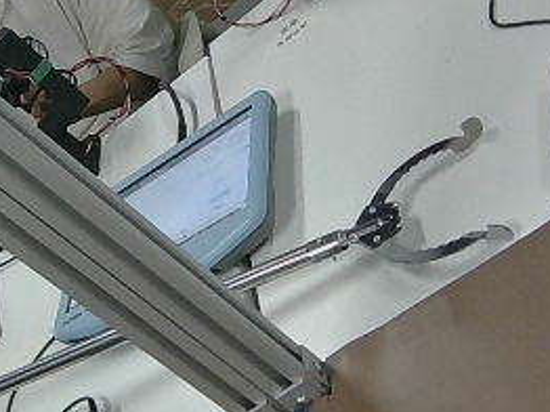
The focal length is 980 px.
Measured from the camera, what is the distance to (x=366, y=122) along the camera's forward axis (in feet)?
3.131

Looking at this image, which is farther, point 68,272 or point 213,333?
point 213,333

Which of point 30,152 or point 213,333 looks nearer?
point 30,152

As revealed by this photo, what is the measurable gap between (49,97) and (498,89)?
2.059 ft

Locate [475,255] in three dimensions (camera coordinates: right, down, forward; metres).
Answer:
(0.152, 0.037, 0.762)

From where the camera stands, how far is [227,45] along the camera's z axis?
49.27 inches

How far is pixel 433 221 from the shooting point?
0.813 metres

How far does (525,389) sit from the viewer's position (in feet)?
1.868

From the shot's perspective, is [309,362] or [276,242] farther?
[276,242]

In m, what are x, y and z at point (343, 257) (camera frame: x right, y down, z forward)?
(0.058, 0.044, 0.856)

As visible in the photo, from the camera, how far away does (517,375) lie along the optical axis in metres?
0.579

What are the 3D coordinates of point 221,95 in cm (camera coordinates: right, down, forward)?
(-6.5, -13.4, 118.3)

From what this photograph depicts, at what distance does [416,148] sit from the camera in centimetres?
88.3

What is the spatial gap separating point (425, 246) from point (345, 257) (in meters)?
0.082

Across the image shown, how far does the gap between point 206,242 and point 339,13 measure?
334 mm

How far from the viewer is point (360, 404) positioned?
0.640 meters

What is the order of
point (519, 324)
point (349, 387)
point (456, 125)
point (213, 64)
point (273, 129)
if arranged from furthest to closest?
1. point (213, 64)
2. point (273, 129)
3. point (456, 125)
4. point (349, 387)
5. point (519, 324)

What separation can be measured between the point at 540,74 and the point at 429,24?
180 millimetres

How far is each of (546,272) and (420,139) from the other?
0.969ft

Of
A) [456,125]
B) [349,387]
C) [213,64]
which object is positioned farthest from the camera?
[213,64]

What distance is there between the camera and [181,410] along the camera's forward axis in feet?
2.847

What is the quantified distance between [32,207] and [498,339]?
0.941ft

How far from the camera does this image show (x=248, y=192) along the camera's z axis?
0.953m
